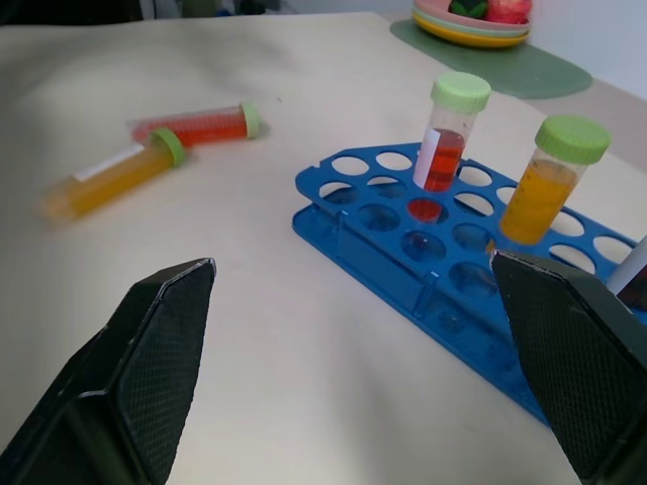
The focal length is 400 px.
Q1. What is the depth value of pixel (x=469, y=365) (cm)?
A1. 22.8 centimeters.

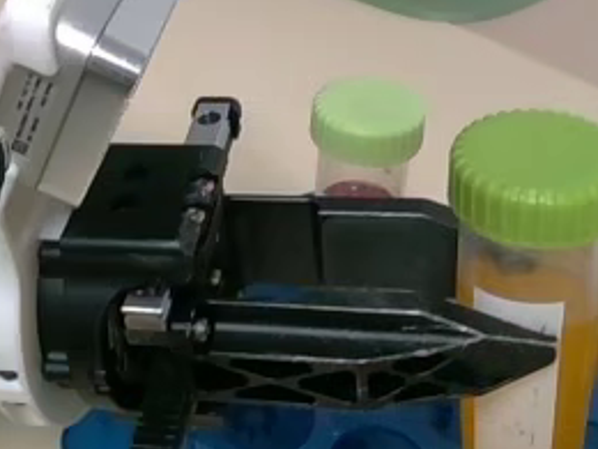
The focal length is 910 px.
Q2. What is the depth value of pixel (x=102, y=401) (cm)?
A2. 20.1 centimeters.

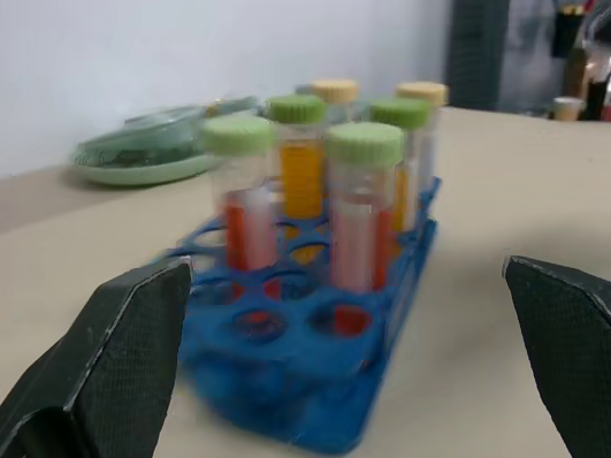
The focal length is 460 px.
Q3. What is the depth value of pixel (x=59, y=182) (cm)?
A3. 53.9 centimeters.

